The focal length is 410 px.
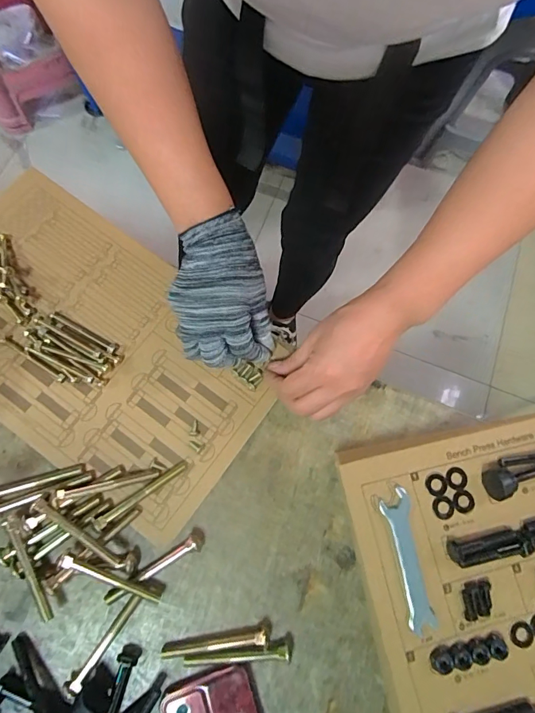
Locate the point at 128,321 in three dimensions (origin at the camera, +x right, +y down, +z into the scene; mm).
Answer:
(-149, -37, 442)

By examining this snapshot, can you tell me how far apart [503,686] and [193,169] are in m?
0.512

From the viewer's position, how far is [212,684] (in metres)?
0.365

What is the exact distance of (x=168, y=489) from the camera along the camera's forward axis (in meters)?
0.406

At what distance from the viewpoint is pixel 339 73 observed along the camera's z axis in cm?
43.5

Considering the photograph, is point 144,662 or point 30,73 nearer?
point 144,662

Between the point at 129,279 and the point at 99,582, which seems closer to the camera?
the point at 99,582

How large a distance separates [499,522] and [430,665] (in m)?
0.136

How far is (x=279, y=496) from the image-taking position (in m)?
0.417

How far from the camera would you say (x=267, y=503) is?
41.4cm

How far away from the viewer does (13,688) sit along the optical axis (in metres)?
0.358

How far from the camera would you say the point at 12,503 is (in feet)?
1.260

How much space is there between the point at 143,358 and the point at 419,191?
1253 millimetres

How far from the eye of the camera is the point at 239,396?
0.432 meters

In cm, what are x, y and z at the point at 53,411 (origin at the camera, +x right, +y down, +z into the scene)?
(-21.5, 5.6, 41.6)

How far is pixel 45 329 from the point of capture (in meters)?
0.418

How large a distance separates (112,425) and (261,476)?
0.522 feet

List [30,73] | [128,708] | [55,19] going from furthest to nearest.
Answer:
[30,73]
[128,708]
[55,19]

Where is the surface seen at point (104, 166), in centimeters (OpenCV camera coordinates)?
(-54.4, -63.1, 137.8)

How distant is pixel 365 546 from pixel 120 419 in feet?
0.861

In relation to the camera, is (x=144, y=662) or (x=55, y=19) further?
(x=144, y=662)

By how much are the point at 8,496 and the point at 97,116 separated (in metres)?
1.419

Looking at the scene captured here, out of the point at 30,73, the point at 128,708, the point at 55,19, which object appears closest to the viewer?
the point at 55,19
